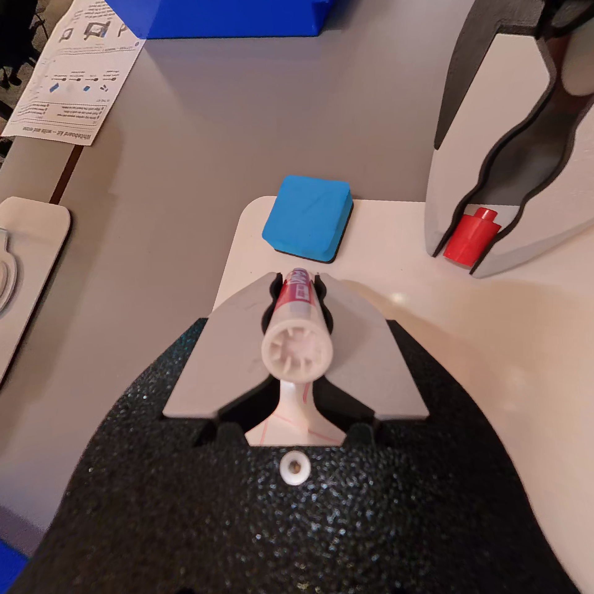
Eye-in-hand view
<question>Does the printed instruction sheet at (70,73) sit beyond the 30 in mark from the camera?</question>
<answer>nope</answer>
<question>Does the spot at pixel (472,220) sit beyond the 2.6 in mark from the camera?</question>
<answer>yep</answer>
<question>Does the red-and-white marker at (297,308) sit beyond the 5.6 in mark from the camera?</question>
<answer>nope</answer>
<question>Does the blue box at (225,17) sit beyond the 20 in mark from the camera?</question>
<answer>nope</answer>
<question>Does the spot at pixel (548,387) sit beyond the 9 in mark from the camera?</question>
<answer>nope</answer>
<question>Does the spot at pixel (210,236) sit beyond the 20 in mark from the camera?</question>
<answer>nope</answer>
